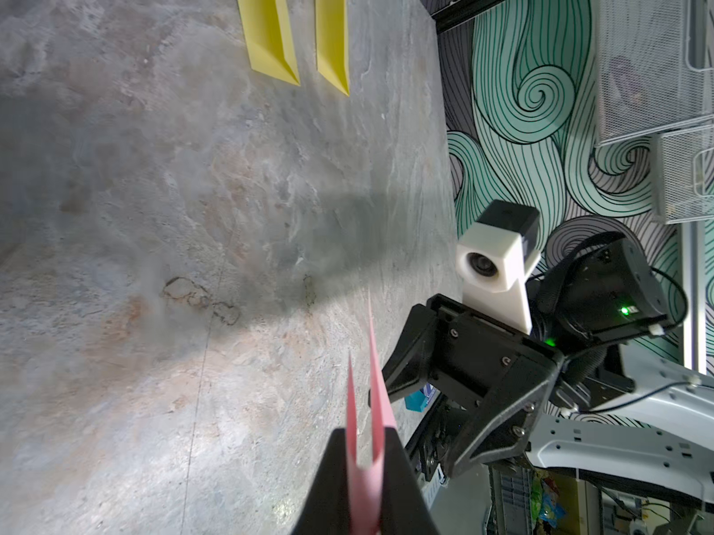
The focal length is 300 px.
Prompt: How far off is the point at (x=591, y=34) from whoever took this picture in inches? Answer in a sentence.
Response: The z-distance from the camera to the point at (x=591, y=34) is 23.0 inches.

Prompt: Given the point at (x=564, y=37) and the point at (x=280, y=479), return the one closer to the camera. Answer in a sentence.
Response: Of the point at (x=564, y=37) and the point at (x=280, y=479), nearest the camera position is the point at (x=280, y=479).

Prompt: camera to the point at (x=106, y=133) distance pls
Measure in inches. Answer in a sentence.
Response: Along the camera's viewing axis, the point at (x=106, y=133) is 7.0 inches out.

